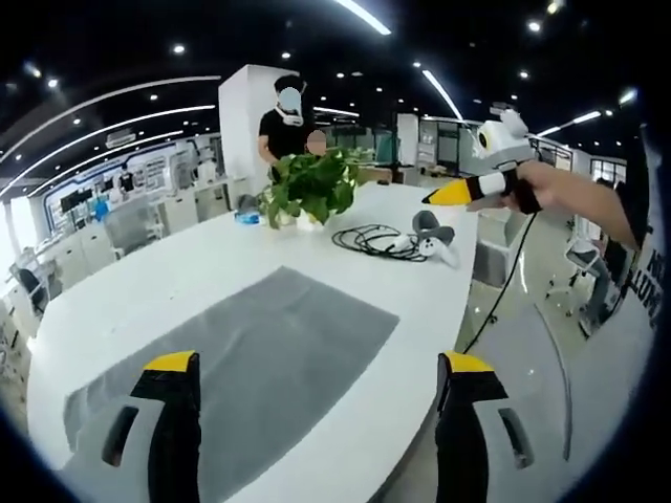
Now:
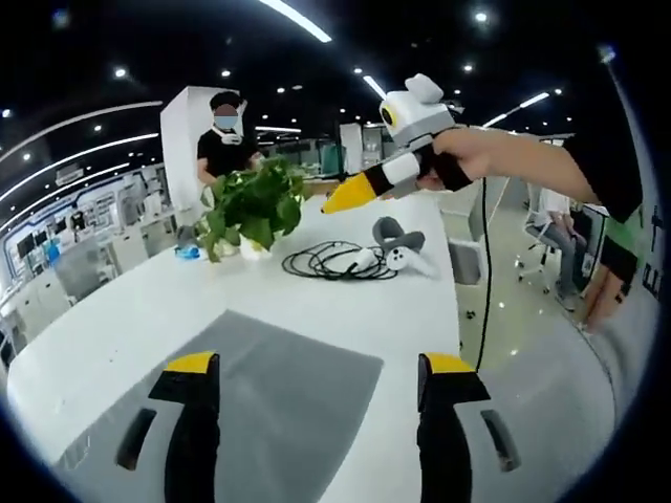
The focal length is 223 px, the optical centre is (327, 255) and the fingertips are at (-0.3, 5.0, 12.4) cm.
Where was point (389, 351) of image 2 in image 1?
[406, 313]
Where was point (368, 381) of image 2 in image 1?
[384, 331]
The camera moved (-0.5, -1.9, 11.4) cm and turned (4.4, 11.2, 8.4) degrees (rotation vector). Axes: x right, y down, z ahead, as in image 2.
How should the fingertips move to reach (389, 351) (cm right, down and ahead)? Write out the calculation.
In image 1: (406, 313)
Lens distortion: too large to triangulate
Estimated depth ≈ 31.5 cm
Right of the camera ≈ 9.6 cm
Down from the camera ≈ 14.9 cm
Offset = (right, down, depth) - fingertips = (9.6, 14.9, 31.5) - (-0.3, 5.0, 12.4) = (9.9, 9.9, 19.1) cm
Is that point where the fingertips would close? no
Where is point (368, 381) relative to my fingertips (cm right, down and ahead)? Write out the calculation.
In image 1: (384, 331)
Lens distortion: too large to triangulate
Estimated depth ≈ 26.7 cm
Right of the camera ≈ 5.6 cm
Down from the camera ≈ 17.4 cm
Offset = (right, down, depth) - fingertips = (5.6, 17.4, 26.7) - (-0.3, 5.0, 12.4) = (5.9, 12.4, 14.3) cm
Is that point where the fingertips would close? no
